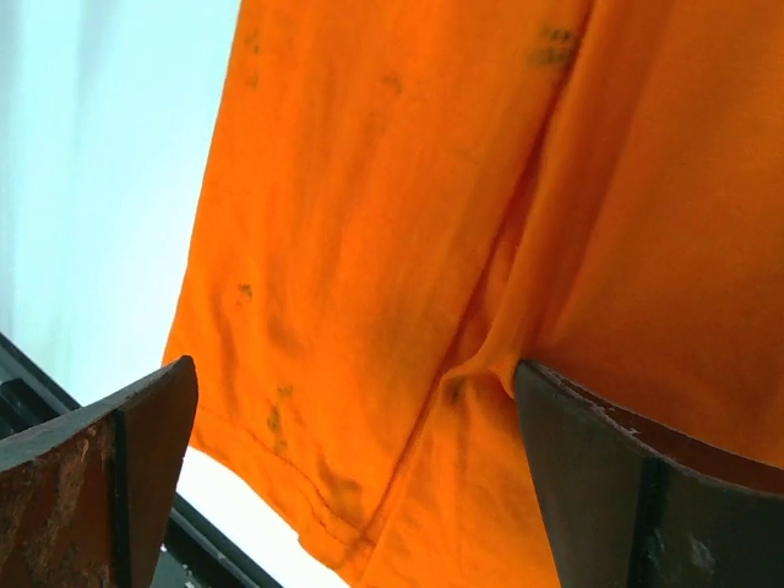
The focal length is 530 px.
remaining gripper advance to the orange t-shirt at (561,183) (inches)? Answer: The orange t-shirt at (561,183) is 0.9 in ahead.
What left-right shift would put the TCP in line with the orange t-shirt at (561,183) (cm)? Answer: Roughly 5.0 cm to the right for the orange t-shirt at (561,183).
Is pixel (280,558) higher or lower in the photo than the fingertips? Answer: In the photo, pixel (280,558) appears lower than the fingertips.
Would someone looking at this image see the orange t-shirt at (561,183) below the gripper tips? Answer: No.
